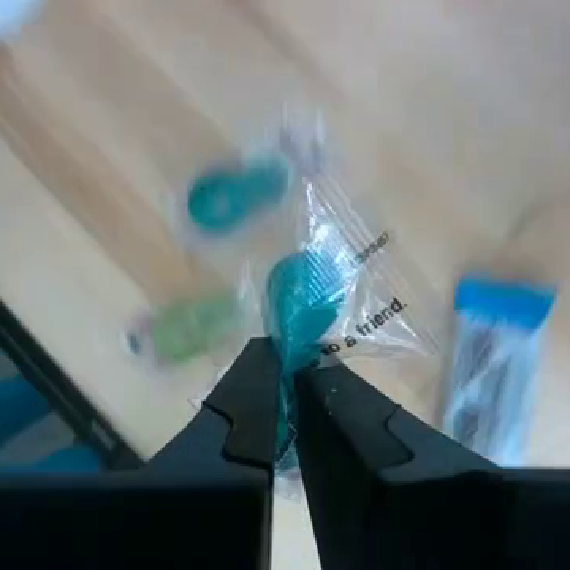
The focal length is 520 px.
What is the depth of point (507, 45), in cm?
18.1
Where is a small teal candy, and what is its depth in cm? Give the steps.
Pixel: (235, 192)
Endpoints: (192, 219), (280, 161)
Span in pixels = sqrt((280 - 192)^2 + (219 - 161)^2) = 105 px
True span: about 4.4 cm
Depth = focal length * true span / span in pixels = 520 * 4.4 / 105 = 21.8 cm
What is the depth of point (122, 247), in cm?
23.8
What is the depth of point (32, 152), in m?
0.242
